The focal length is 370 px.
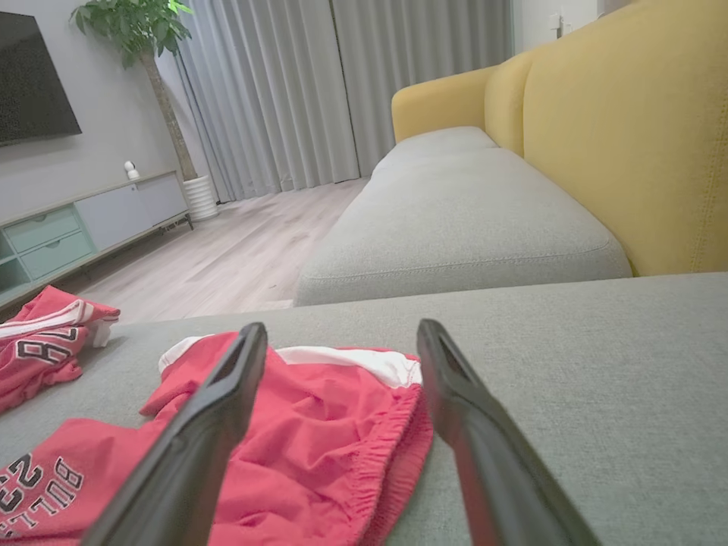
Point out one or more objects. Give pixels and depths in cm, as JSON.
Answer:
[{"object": "TV console", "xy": [2, 251], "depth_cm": 176.5}, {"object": "shorts", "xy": [306, 447], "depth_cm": 21.6}, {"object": "jersey", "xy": [17, 356], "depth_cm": 37.3}]

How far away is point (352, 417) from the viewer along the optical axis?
0.247m

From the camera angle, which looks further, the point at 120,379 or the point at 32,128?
the point at 32,128

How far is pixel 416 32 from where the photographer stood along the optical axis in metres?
3.393

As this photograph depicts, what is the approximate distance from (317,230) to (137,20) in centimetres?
230.9

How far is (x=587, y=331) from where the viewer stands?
1.061ft

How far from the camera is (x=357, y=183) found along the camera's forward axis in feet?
11.872

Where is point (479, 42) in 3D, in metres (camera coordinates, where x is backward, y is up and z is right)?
(-3.358, 1.950, 0.972)

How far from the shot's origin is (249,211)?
341.1cm

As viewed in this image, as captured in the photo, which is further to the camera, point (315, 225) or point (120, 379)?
point (315, 225)

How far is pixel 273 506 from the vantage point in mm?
189

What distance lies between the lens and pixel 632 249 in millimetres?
618

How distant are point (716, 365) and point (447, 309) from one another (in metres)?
0.214

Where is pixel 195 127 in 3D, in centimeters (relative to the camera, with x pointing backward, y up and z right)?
(-390.5, 152.3, -176.9)

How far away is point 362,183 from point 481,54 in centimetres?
146.0

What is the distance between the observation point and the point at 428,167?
128.8 cm

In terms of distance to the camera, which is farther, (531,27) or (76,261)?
(531,27)

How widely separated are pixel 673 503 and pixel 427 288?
0.462m
